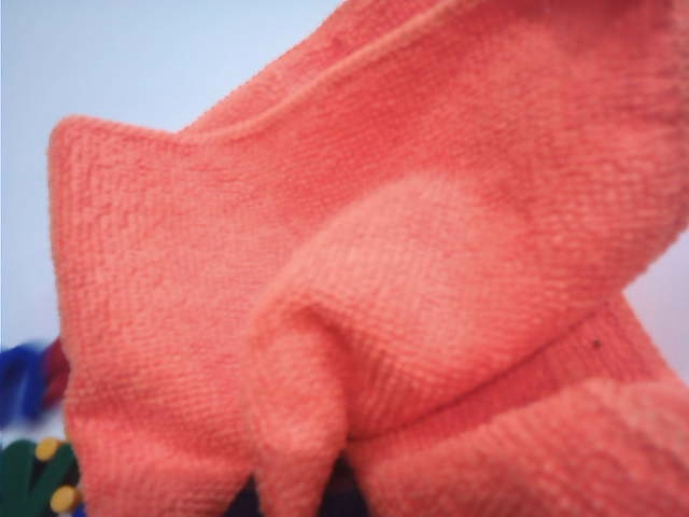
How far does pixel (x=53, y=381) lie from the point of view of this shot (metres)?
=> The depth is 0.12 m.
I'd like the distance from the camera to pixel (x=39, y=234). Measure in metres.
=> Pixel (x=39, y=234) sits about 0.15 m away.
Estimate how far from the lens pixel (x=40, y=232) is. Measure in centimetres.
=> Close to 15 cm.
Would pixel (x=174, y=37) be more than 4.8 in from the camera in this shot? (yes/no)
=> Yes.
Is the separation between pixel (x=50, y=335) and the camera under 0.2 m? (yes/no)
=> Yes.
